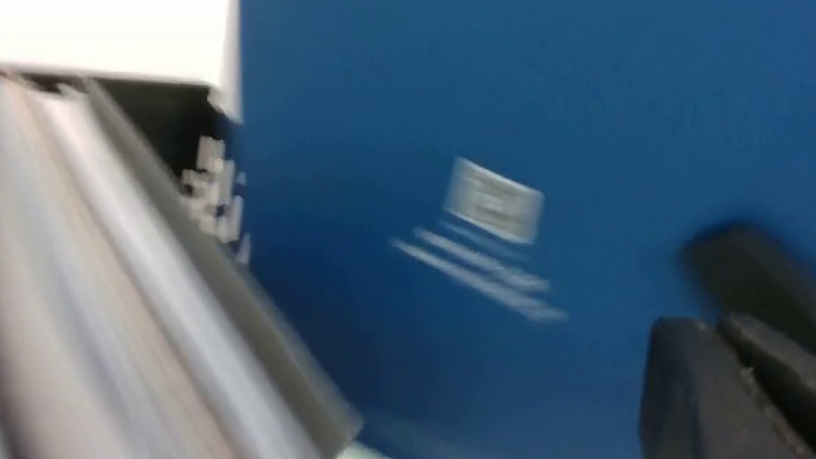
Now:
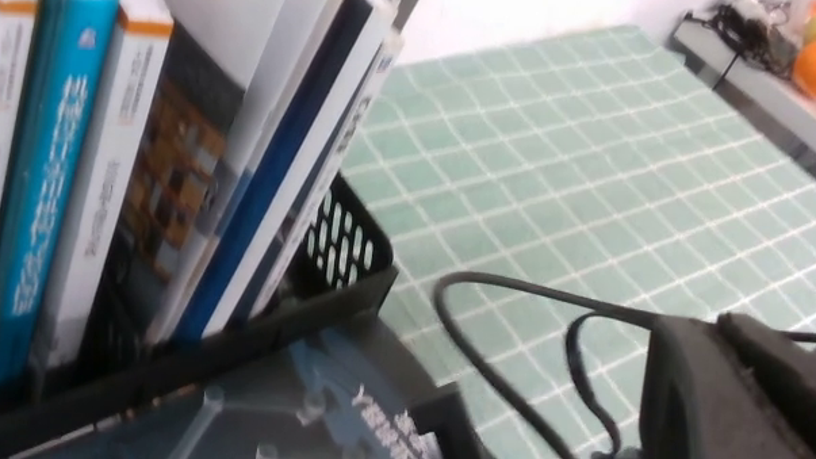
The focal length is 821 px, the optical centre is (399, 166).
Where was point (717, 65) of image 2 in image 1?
hidden
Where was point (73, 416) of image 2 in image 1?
out of view
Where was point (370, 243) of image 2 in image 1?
out of view
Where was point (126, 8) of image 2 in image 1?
out of view
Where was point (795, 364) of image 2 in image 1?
on the gripper
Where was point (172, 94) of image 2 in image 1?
out of view
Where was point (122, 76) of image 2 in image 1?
out of view
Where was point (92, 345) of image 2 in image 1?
out of view
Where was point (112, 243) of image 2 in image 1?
out of view
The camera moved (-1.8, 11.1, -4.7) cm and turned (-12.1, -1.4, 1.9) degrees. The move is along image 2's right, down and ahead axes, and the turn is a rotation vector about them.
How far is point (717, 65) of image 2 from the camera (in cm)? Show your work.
Match in image 1: hidden, so can't triangulate
Estimated depth ≈ 110.6 cm
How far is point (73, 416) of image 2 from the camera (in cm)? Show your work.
Match in image 1: out of view, so can't triangulate
Estimated depth ≈ 39.5 cm
